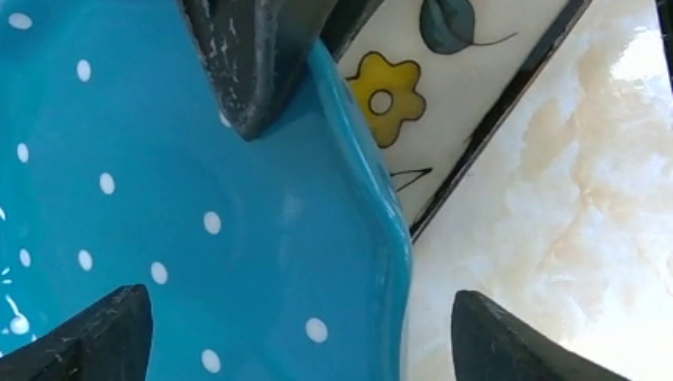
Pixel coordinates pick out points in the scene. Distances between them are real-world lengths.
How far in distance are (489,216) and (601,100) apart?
0.180 ft

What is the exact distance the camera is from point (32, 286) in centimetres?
23.7

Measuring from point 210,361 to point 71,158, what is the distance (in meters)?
0.09

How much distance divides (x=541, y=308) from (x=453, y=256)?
3.5cm

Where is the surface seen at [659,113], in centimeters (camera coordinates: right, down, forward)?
(10.9, -2.6, 23.6)

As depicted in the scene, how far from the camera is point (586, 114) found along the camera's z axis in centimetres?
24.1

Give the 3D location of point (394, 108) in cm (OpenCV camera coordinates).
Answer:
(2.0, -2.9, 24.3)

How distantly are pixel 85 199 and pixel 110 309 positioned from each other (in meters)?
0.12

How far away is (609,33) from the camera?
9.53 inches

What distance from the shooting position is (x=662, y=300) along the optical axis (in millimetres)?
229

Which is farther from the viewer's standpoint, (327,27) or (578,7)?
(578,7)

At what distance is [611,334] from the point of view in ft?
0.76

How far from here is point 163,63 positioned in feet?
0.74

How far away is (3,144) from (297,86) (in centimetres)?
13.6

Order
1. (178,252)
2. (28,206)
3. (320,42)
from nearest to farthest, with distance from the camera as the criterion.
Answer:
(320,42) → (178,252) → (28,206)

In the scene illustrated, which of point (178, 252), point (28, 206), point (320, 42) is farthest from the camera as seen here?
point (28, 206)

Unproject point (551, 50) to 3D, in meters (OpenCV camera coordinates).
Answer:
(0.070, -0.045, 0.227)

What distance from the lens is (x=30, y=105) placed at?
23.7 cm

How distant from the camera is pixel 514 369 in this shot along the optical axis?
0.344 ft

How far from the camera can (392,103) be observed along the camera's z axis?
243 millimetres

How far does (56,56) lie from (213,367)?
0.12m

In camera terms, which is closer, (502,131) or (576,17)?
(576,17)

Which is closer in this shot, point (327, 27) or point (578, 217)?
point (327, 27)
